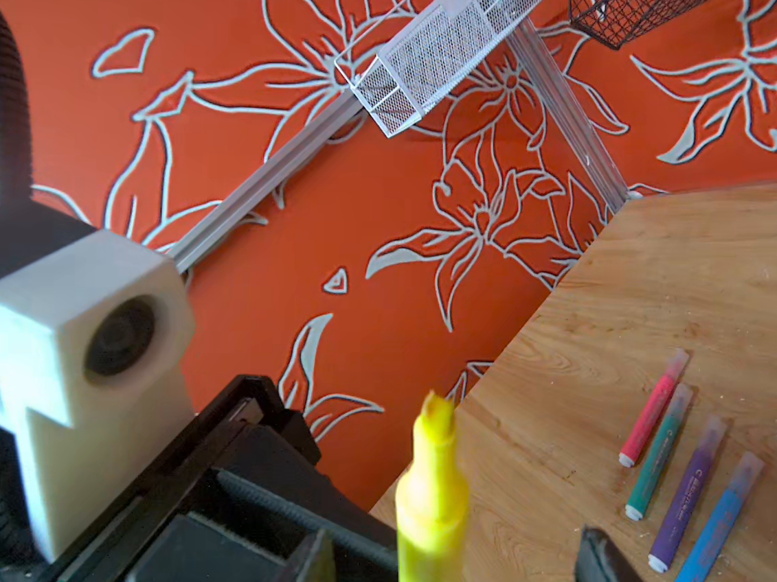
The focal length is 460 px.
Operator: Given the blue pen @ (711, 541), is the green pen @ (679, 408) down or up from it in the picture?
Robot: Up
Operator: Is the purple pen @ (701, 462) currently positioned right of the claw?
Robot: Yes
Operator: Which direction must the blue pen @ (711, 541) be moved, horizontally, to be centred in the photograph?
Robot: Left
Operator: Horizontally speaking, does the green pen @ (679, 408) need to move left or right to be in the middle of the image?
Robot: Left
